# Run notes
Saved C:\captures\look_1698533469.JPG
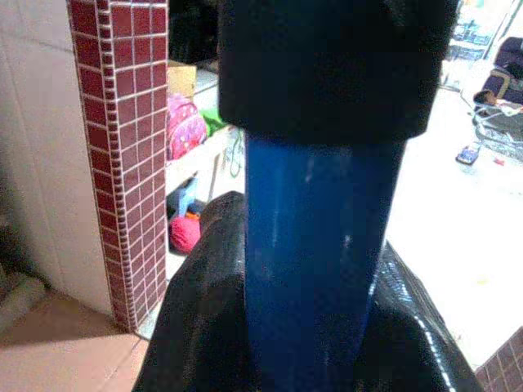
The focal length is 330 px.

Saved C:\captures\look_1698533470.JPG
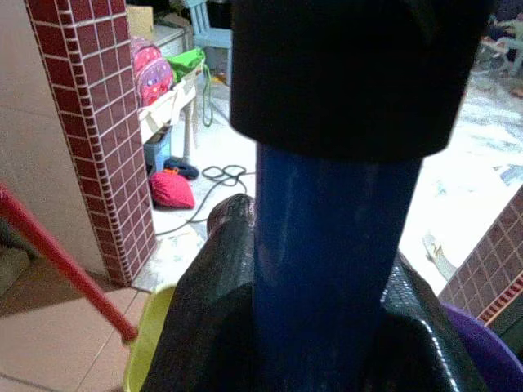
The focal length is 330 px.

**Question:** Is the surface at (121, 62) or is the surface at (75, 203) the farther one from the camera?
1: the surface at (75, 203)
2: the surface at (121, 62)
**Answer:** 1

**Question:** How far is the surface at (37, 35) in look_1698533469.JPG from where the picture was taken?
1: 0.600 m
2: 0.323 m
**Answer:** 1

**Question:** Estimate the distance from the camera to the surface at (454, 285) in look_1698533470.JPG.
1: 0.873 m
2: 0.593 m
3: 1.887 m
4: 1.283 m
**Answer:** 1

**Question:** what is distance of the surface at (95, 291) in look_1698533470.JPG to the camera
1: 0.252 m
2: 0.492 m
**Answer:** 2

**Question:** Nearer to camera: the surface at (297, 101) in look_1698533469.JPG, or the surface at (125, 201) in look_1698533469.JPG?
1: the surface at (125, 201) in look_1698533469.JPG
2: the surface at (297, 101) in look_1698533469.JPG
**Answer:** 2

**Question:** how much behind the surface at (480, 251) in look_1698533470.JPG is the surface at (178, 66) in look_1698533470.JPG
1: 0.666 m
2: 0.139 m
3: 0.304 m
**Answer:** 3

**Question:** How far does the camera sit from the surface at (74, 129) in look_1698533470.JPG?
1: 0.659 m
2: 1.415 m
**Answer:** 1

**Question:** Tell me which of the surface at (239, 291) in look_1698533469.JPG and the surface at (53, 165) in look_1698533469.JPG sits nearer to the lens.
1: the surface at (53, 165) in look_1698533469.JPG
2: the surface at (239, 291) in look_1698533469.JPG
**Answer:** 2

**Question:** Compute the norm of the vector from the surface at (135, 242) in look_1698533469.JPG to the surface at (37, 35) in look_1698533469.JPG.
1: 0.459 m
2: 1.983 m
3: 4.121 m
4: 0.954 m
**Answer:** 1

